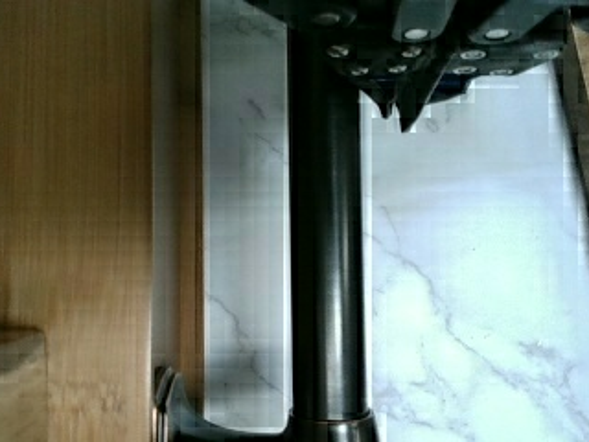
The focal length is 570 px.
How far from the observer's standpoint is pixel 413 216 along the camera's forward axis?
0.783 ft

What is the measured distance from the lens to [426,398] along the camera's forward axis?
0.23m

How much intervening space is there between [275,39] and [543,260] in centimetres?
14.7

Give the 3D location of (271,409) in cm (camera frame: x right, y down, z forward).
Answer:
(-0.9, 7.6, 22.9)

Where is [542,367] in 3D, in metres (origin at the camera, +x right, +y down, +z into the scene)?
(0.103, 0.061, 0.239)

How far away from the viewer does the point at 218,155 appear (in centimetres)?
23.3

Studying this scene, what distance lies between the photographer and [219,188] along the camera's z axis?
0.762ft

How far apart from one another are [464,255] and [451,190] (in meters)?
0.03

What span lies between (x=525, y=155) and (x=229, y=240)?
0.13 m

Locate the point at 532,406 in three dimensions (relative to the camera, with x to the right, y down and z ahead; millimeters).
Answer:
(98, 76, 238)

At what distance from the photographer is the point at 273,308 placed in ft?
0.76

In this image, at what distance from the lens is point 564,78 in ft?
0.81

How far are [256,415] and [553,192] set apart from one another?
15.5 centimetres

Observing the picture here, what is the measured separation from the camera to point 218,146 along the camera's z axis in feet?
0.77

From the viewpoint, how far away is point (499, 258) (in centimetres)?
24.1

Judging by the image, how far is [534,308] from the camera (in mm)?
241

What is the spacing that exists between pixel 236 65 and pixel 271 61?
15 millimetres

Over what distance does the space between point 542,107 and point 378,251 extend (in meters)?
0.10
